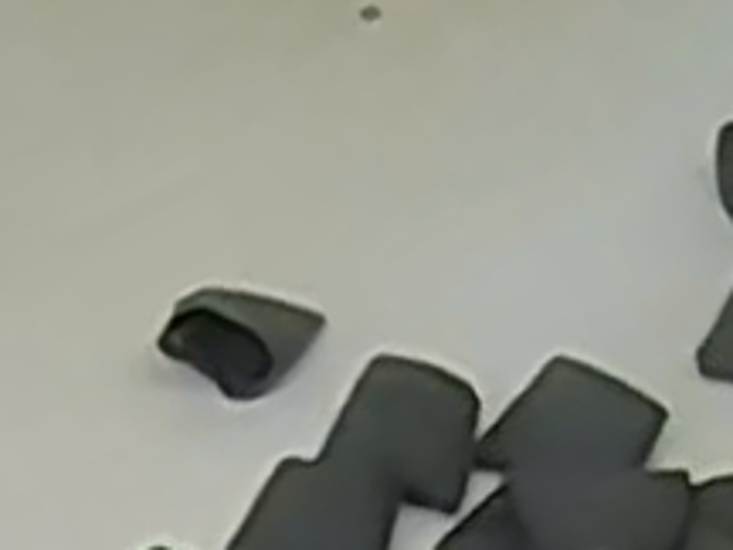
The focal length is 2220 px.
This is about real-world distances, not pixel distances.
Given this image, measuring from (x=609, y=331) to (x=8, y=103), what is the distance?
0.705 feet

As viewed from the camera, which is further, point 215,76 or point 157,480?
point 215,76

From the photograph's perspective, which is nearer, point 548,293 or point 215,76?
point 548,293

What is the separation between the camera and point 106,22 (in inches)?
29.35

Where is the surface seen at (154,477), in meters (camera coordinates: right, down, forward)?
(-0.056, 0.053, 0.581)

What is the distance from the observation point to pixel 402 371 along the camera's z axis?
586mm

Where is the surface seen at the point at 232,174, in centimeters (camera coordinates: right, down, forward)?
(-4.1, -3.1, 67.9)

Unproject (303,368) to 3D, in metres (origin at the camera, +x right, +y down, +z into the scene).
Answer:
(-0.017, 0.026, 0.611)

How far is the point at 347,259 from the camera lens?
64.8 centimetres

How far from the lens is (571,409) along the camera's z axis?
0.578 metres

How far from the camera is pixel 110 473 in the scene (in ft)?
1.911

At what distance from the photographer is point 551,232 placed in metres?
0.650

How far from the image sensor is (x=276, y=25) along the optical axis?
29.30 inches

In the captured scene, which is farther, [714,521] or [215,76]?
[215,76]

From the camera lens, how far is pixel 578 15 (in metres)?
0.743

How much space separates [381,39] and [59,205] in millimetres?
132

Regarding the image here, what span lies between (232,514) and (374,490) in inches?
1.45

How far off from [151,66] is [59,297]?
0.384ft

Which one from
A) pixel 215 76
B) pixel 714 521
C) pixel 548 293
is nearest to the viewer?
pixel 714 521

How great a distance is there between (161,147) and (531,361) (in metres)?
0.153

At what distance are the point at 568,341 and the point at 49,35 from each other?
22.5cm

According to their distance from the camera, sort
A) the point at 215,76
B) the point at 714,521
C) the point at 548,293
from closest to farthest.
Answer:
the point at 714,521
the point at 548,293
the point at 215,76

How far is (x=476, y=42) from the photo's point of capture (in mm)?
732
